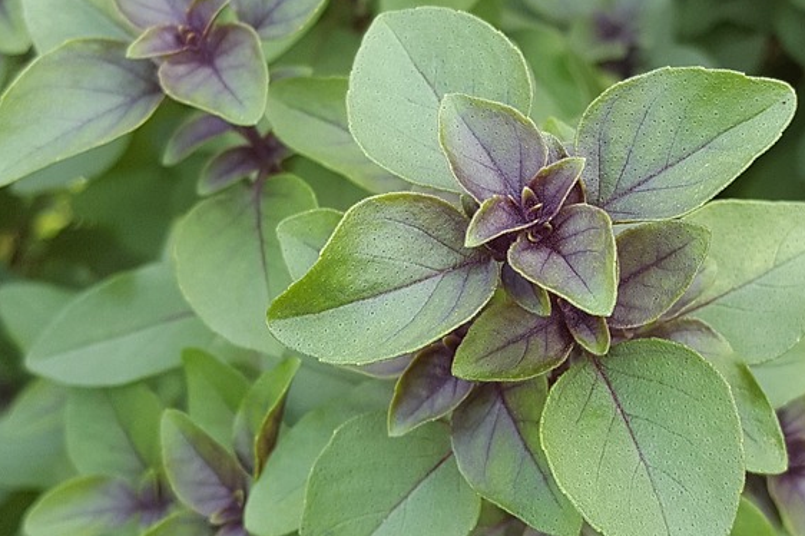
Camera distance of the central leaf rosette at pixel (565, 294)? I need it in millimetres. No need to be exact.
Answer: 286
